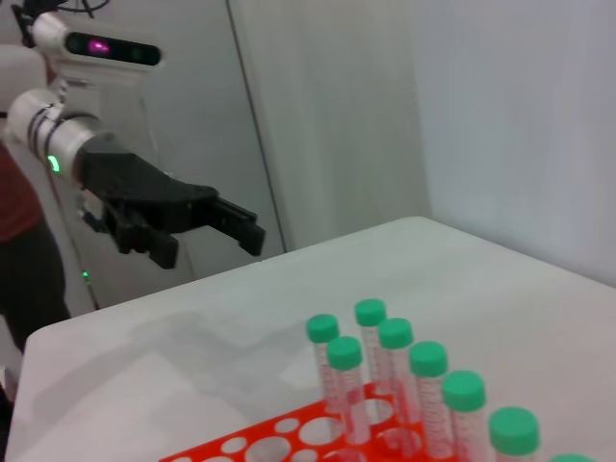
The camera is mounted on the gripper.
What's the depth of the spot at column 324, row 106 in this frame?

About 1521 mm from the camera.

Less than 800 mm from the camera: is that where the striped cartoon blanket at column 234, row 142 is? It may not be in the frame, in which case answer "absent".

absent

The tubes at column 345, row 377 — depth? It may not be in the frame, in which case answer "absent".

Roughly 376 mm from the viewpoint.

